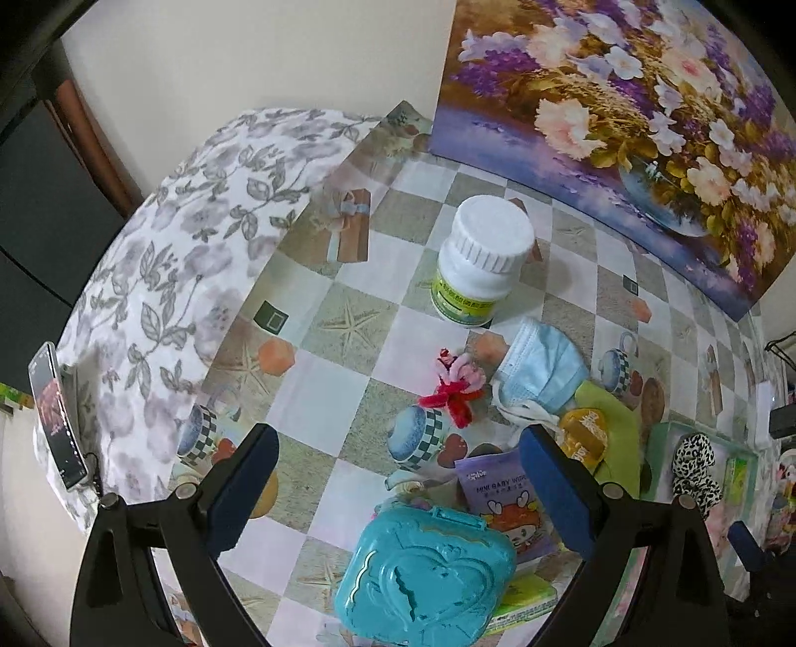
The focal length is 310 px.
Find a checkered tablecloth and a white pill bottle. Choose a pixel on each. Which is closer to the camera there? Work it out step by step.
Checkered tablecloth: pixel (348, 378), depth ≈ 23.6 cm
White pill bottle: pixel (479, 259), depth ≈ 17.0 cm
Depths: 17.0 < 23.6
Answer: white pill bottle
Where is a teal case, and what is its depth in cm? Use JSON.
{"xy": [427, 573], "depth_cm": 11.3}
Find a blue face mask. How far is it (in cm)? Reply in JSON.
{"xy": [544, 366], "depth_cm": 22.1}
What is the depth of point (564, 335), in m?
0.239
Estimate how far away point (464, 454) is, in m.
0.219
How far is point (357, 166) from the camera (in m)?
0.298
